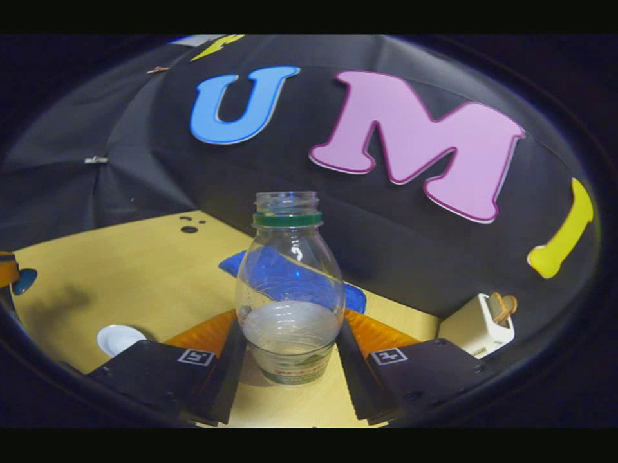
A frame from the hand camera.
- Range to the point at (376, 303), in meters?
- It's about 0.450 m away.
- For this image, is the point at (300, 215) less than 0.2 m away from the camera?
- Yep
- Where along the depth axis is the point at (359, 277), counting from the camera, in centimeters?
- It's about 48.6 cm away.
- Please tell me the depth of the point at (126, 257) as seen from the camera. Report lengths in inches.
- Somewhere near 13.4 in.
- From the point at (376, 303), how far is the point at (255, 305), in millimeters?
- Just about 423 mm.
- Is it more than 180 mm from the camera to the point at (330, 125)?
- Yep
